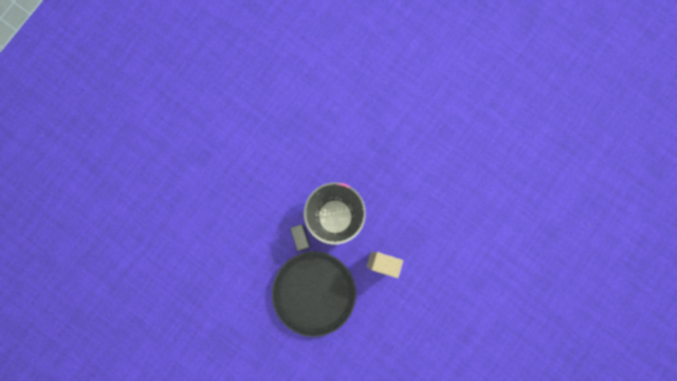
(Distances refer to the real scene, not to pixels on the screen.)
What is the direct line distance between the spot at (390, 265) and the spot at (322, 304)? 118 millimetres
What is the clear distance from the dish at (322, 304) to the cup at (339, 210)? 17 millimetres
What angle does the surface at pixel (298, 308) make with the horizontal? 0 degrees
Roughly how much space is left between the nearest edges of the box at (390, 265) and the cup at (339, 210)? 24 millimetres
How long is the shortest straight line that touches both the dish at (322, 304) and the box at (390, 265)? 18 millimetres
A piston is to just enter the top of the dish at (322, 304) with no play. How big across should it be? 85 millimetres
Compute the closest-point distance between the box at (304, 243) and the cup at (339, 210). 5 millimetres
